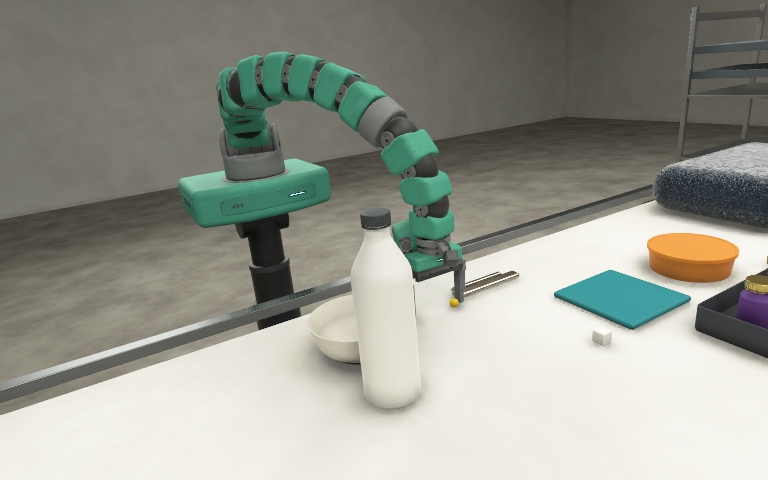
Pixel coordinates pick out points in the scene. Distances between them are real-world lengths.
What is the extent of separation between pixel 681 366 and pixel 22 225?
632.3 cm

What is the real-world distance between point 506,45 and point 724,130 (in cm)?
369.5

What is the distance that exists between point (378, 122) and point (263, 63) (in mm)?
307

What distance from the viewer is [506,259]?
125.6 cm

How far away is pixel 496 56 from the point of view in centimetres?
867.6

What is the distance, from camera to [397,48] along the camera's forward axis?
768.4 centimetres

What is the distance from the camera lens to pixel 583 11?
8996mm

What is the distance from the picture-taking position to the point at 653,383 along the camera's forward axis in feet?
2.463

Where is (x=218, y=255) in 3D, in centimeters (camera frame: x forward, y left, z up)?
(384.5, 128.8, -12.1)

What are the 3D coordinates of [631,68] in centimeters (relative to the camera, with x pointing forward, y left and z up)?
(847.1, -424.4, 294.1)

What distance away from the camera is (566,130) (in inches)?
323.21

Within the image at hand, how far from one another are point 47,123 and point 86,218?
1.325 meters

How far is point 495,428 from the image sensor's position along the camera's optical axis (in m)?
0.690

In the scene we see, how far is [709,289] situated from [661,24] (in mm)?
8579

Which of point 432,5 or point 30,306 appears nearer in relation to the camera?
point 30,306

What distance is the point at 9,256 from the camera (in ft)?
14.134

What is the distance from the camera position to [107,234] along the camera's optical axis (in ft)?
15.406

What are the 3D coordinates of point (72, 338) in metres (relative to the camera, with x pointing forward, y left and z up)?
(2.748, 1.733, -0.548)

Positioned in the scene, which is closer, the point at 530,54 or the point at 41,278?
the point at 41,278

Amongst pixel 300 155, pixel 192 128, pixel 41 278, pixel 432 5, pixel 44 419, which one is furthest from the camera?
pixel 432 5

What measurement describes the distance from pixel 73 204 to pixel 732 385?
22.489 ft

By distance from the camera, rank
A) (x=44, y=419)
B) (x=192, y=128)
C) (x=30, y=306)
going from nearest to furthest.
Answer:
(x=44, y=419), (x=30, y=306), (x=192, y=128)

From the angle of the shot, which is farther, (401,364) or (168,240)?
(168,240)
